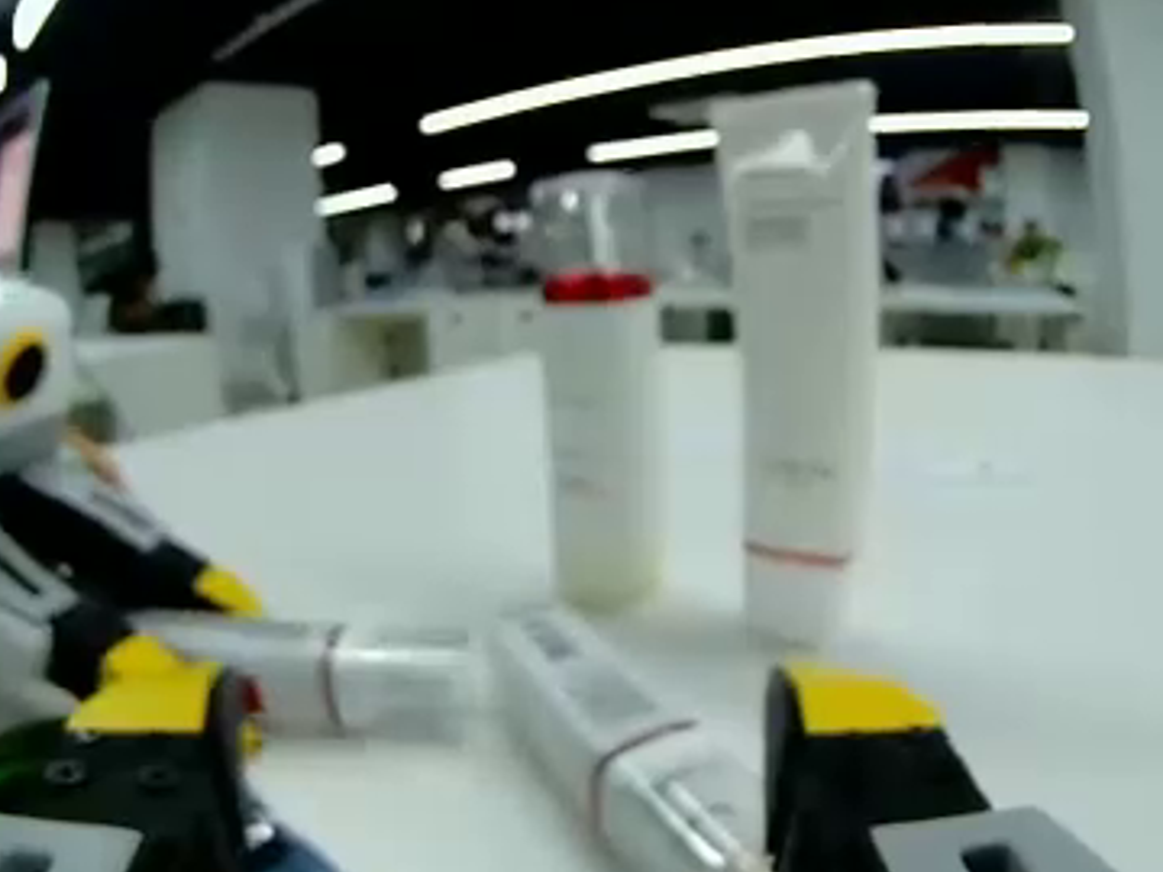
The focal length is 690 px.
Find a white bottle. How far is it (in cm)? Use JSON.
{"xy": [596, 311], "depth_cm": 24.1}
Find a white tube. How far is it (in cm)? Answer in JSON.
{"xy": [796, 150], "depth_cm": 19.4}
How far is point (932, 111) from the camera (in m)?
3.953
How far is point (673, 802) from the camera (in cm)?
11.5
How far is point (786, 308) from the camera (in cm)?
20.3
